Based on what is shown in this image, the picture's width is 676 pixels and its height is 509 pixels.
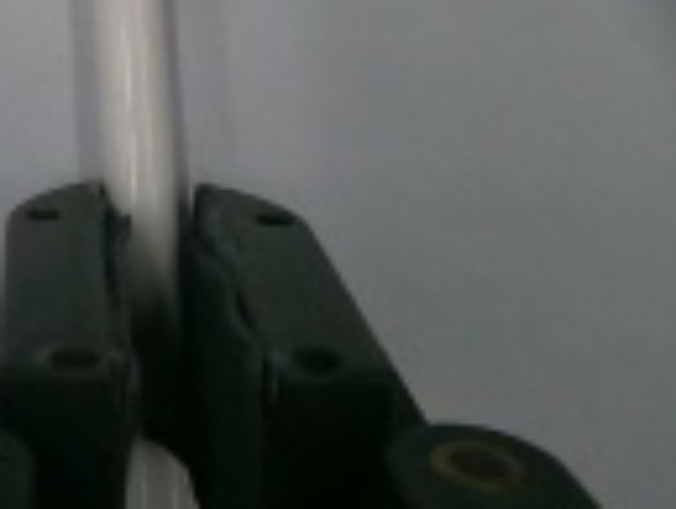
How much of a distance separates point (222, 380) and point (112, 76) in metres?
0.035

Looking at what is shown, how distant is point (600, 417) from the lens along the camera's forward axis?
120 mm

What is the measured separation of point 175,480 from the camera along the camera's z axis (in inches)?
3.59

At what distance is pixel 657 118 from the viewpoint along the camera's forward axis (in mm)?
117

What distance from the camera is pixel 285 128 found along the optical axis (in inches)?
4.18

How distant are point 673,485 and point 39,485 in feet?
0.242

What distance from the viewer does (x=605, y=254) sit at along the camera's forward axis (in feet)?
0.385

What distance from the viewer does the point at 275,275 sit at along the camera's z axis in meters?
0.080

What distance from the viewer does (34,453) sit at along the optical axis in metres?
0.067

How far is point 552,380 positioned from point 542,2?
0.116 ft

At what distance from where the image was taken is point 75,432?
0.223ft

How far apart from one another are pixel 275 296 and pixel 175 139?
27mm

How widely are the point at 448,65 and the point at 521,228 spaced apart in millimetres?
17

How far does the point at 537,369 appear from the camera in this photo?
0.117 meters

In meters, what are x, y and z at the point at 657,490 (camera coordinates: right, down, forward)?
(0.029, 0.022, 0.123)

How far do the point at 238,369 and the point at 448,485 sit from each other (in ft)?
0.049

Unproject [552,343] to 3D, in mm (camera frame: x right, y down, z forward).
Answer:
(19, 8, 117)

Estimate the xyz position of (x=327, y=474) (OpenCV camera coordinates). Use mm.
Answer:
(-1, 13, 73)
